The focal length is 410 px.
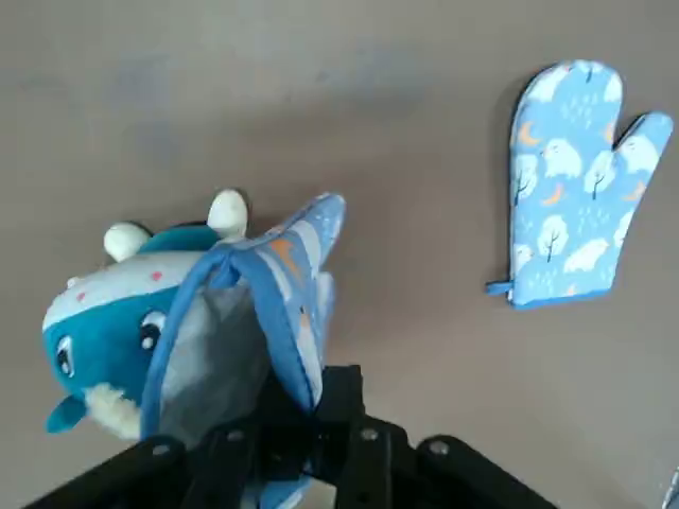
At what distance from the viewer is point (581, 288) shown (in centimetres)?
48.2

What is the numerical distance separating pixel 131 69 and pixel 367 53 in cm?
19.9

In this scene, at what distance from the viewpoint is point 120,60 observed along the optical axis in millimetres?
332

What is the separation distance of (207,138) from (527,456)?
631 mm

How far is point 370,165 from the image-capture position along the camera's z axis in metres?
0.40

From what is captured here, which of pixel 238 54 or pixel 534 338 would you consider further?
pixel 534 338

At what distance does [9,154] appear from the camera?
1.148ft

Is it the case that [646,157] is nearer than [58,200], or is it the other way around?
[58,200]

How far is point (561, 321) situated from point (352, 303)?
274 mm

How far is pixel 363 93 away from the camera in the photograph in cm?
37.0

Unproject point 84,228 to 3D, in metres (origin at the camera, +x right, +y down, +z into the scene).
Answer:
(-0.244, -0.029, 0.385)

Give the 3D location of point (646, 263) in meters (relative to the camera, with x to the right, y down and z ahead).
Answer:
(0.371, 0.006, 0.497)

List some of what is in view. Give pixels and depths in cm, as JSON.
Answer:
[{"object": "doll", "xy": [118, 318], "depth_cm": 24.8}]

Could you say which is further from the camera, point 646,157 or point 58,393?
point 58,393

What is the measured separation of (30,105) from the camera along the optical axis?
13.26 inches

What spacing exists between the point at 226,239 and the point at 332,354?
20.3 cm

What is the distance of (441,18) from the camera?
13.89 inches

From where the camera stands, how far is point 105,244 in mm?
376
